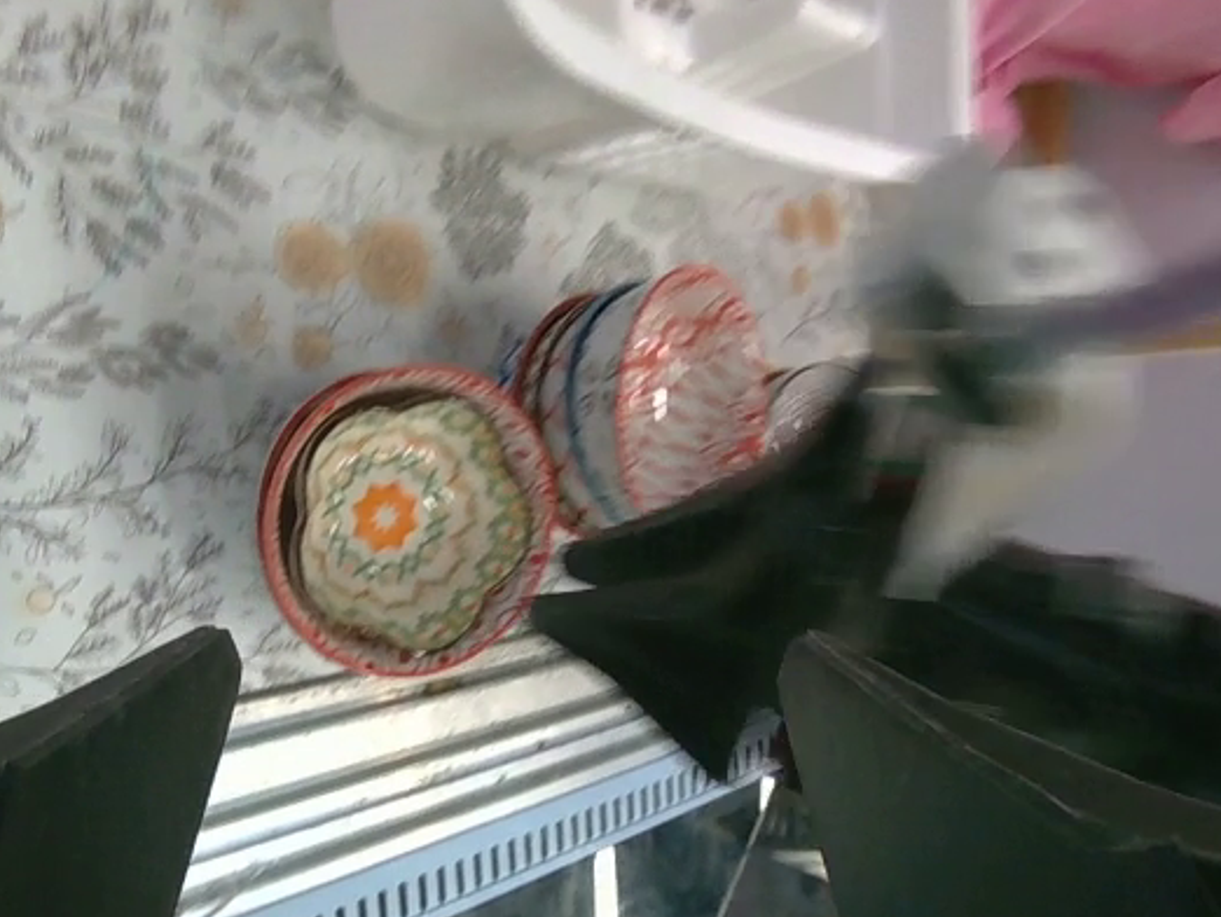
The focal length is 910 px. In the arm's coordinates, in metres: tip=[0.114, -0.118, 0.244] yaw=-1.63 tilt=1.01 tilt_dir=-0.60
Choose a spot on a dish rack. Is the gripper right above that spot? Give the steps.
Dish rack: pixel (576, 57)
Where the gripper would land: (98, 538)
Gap right in the picture ≈ 0.105 m
Gap up in the picture ≈ 0.153 m
Picture right, in the arm's axes = (cos(yaw), sin(yaw)) = (cos(-1.63), sin(-1.63)) = (-0.059, -0.998)
Picture up, in the arm's axes = (-sin(yaw), cos(yaw)) = (0.998, -0.059)
Move = gap right · picture right + gap up · picture up = 0.105 · (-0.059, -0.998) + 0.153 · (0.998, -0.059) = (0.146, -0.114) m
New position = tip + move = (0.114, -0.118) + (0.146, -0.114) = (0.260, -0.232) m
Distance to move = √(0.146² + (-0.114)²) = 0.185 m
Lined up (within 0.02 m)? 0.185 ≥ 0.02, so no
